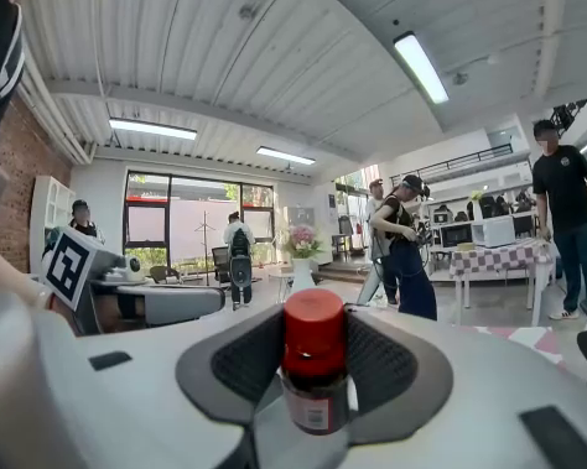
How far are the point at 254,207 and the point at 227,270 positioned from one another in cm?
194.2

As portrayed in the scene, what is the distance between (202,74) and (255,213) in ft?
11.167

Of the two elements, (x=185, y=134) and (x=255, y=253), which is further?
(x=255, y=253)

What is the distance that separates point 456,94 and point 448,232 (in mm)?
2138

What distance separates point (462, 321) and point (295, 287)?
6.897 ft

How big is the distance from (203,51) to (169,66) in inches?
18.44

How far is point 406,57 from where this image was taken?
3.347 feet

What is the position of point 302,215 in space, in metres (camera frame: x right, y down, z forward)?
(0.243, -0.490, 4.918)

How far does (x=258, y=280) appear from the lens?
4159 mm

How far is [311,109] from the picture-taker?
7.843ft

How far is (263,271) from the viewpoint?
4.483 metres

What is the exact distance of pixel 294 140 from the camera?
297.6 centimetres

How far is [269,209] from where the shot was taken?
16.280ft

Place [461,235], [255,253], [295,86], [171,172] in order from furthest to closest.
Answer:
[255,253]
[171,172]
[295,86]
[461,235]

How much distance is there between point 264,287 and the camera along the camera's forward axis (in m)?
3.851

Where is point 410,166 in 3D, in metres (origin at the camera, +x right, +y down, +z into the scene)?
(4.829, -2.740, 6.466)

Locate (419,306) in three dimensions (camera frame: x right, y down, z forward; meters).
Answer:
(0.962, 0.593, 1.247)

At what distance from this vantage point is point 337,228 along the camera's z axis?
5.665 m

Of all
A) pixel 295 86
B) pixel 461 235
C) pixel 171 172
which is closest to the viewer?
pixel 461 235

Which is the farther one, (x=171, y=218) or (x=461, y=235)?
(x=171, y=218)

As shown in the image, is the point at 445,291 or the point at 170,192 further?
the point at 170,192

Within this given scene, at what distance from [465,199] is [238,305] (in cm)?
416.2

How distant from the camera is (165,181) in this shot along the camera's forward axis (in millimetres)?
3638
